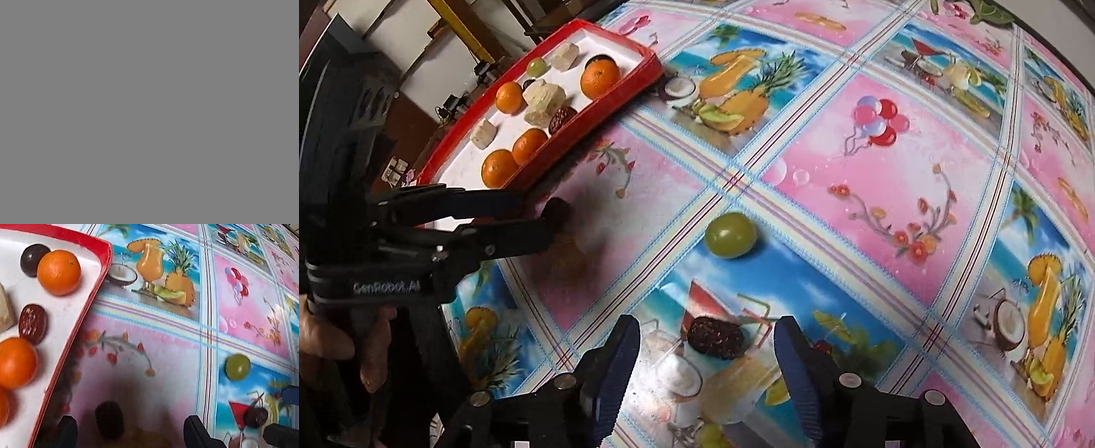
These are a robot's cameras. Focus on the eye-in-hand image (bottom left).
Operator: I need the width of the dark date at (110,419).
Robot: 0.7 inches.
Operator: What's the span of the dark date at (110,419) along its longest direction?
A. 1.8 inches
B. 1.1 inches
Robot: B
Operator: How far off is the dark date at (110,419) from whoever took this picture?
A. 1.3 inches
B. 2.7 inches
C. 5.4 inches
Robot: C
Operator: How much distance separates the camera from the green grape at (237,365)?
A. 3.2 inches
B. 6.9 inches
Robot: B
